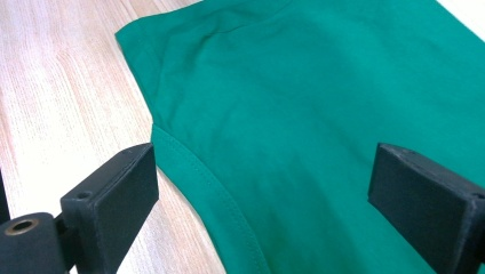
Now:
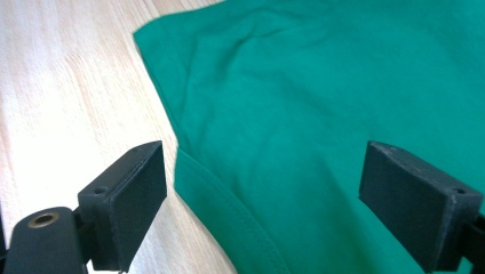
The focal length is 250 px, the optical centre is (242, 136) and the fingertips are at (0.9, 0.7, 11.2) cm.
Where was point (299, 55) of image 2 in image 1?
[255, 46]
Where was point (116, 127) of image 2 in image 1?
[101, 112]
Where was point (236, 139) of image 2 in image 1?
[201, 116]
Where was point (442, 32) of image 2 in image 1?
[374, 23]
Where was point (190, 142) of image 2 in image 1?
[162, 118]
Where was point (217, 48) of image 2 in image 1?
[186, 43]
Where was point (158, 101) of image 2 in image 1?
[137, 88]
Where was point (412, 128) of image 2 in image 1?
[349, 101]
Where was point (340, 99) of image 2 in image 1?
[289, 81]
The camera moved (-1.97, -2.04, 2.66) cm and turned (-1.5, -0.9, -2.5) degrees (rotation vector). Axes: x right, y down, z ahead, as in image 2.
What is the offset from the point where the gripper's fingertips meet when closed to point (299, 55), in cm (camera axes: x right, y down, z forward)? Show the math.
Same point in image 1: (255, 46)
Lens distortion: small
With the camera's turn undone = (255, 46) rotated by (1.5, 0.9, 2.5) degrees = (263, 39)
Parallax in x = 263 - 299 = -36 px
Pixels from centre = 263 - 242 = 21 px
Depth = (focal length × move right - pixels from centre × move ahead) / parallax = (250 × (-1.97) - 21 × 2.66) / (-36) = (-492.5 - 55.86) / (-36) = -548.36 / (-36) = 15.2 cm
Right of the camera = (x - centre x) × depth / focal length = (299 - 242) × 15.2 / 250 = 3.5 cm
Down from the camera = (y - centre y) × depth / focal length = (55 - 136) × 15.2 / 250 = -4.9 cm
From the fingertips = (right, down, depth) - fingertips = (3.5, -4.9, 15.2) - (0.9, 0.7, 11.2) = (2.6, -5.6, 4.0) cm
Would closing now pinch that exact spot? no
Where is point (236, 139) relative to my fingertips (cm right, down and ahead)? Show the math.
Same point in image 1: (201, 116)
Lens distortion: small
With the camera's turn undone = (201, 116) rotated by (1.5, 0.9, 2.5) degrees = (206, 108)
Parallax in y = 108 - 139 = -31 px
Pixels from centre = 108 - 136 = -28 px
Depth = (focal length × move down - pixels from centre × move ahead) / parallax = (250 × (-2.04) - (-28) × 2.66) / (-31) = (-510 - (-74.48)) / (-31) = -435.52 / (-31) = 14.0 cm
Right of the camera = (x - centre x) × depth / focal length = (236 - 242) × 14.0 / 250 = -0.3 cm
Down from the camera = (y - centre y) × depth / focal length = (139 - 136) × 14.0 / 250 = 0.2 cm
From the fingertips = (right, down, depth) - fingertips = (-0.3, 0.2, 14.0) - (0.9, 0.7, 11.2) = (-1.2, -0.5, 2.8) cm
Would closing now pinch that exact spot? no
